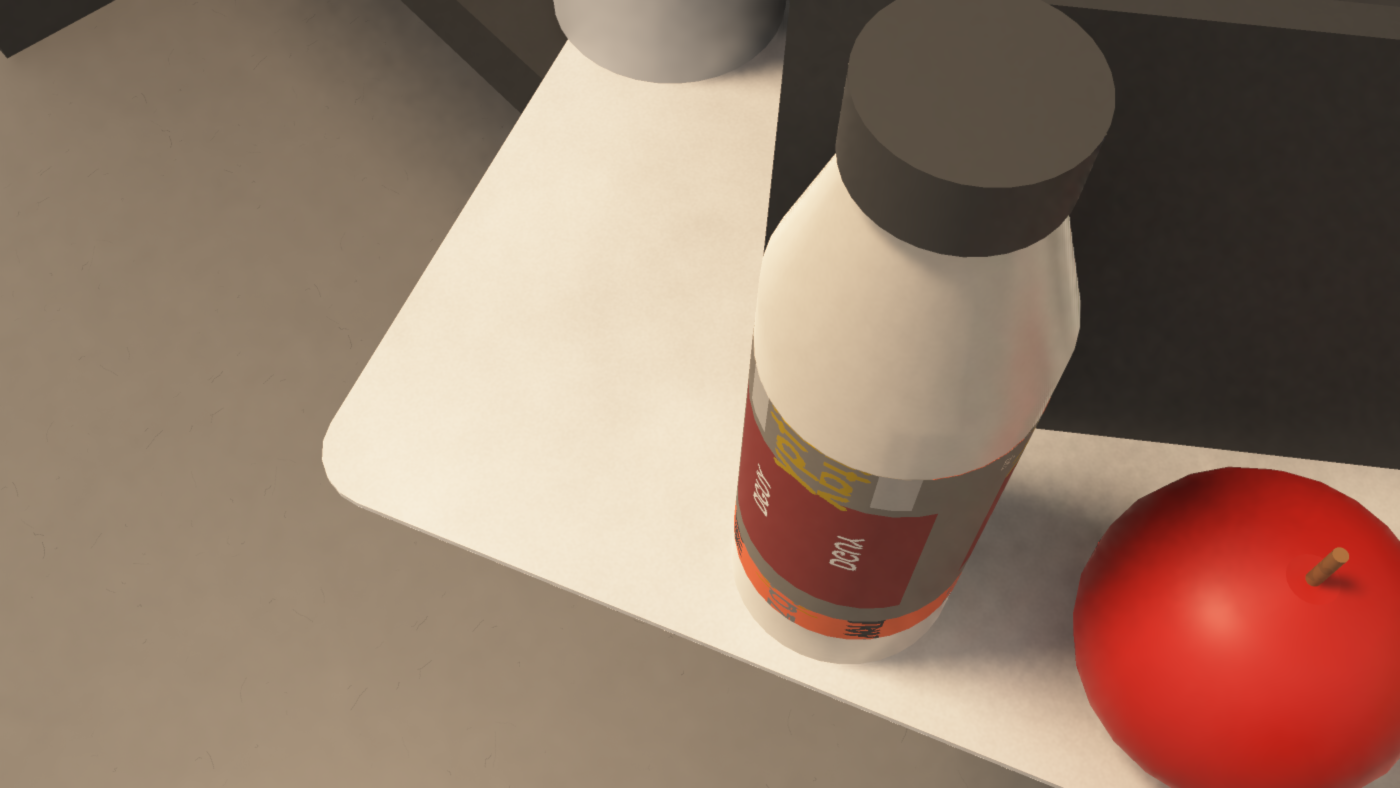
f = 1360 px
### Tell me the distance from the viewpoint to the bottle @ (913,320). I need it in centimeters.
16.7 cm

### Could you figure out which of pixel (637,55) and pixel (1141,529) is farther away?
pixel (637,55)

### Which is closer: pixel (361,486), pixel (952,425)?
pixel (952,425)

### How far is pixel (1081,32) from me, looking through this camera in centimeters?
15.6 cm

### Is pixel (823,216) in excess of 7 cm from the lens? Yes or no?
yes

